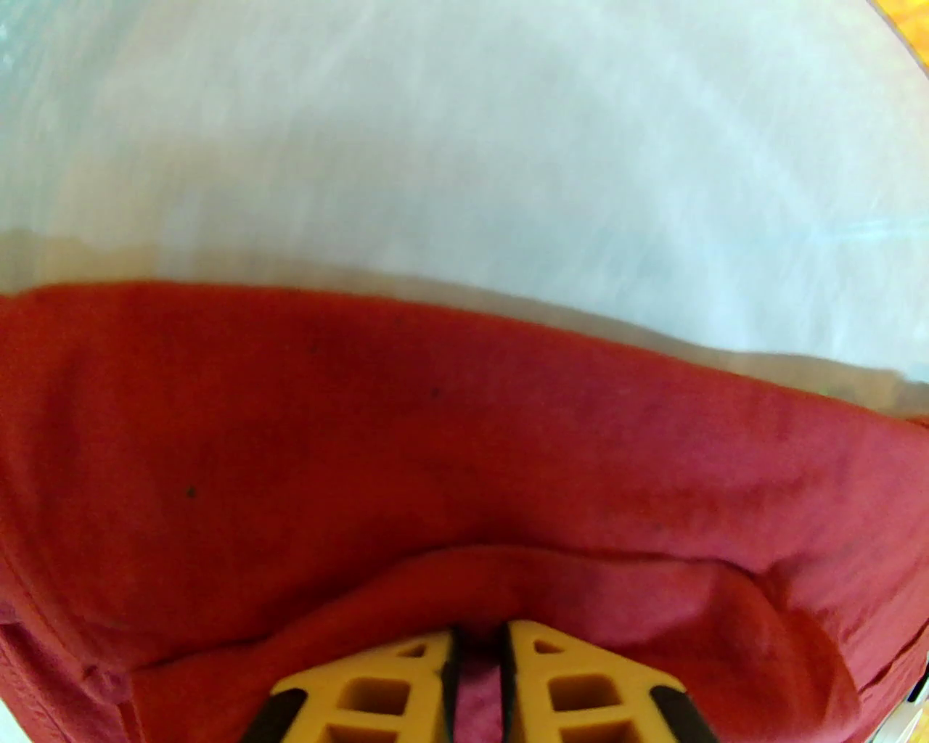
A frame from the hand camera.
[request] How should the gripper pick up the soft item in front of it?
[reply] Pinch a raised fold and lift gently.
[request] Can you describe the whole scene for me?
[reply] A close-up view shows folded red fabric lying against a smooth, pale surface. Two yellow gripper fingers with dark parts reach in from the bottom edge, close to a fold in the fabric. Small patches of yellow-orange show at the right side.
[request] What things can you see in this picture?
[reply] Red cloth, a pale smooth surface, yellow gripper fingers.
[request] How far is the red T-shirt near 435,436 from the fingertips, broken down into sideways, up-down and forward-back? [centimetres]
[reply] Right 0.1 cm, then up 3.6 cm, then forward 1.1 cm
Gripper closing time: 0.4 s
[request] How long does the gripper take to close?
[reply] The gripper takes 0.4 s to close.
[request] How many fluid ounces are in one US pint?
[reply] There are 16 US fluid ounces in one US pint.
